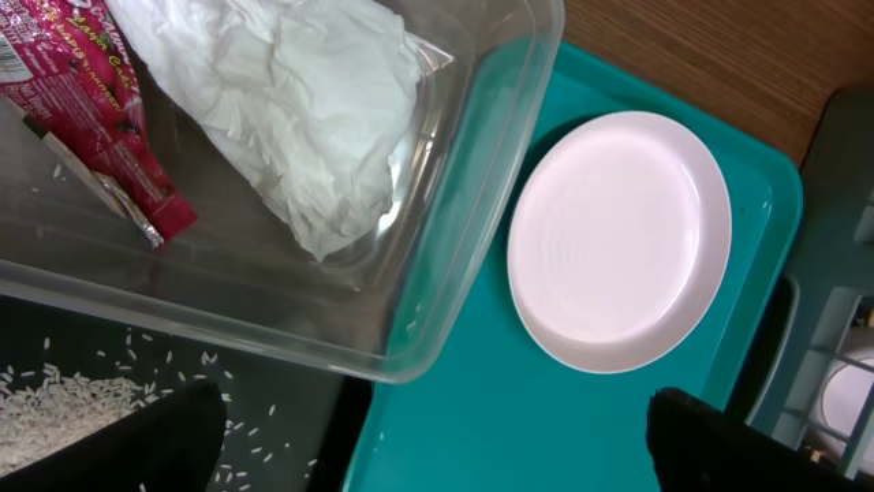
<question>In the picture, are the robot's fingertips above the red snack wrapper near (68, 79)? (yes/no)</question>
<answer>no</answer>
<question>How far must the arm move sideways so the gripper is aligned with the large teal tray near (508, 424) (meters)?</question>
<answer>right 0.053 meters</answer>
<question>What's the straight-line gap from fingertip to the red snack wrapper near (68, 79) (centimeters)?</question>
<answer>21.7 centimeters</answer>
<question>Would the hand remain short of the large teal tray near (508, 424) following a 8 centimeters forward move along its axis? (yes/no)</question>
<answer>yes</answer>
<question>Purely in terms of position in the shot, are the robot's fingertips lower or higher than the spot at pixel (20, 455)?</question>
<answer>higher</answer>
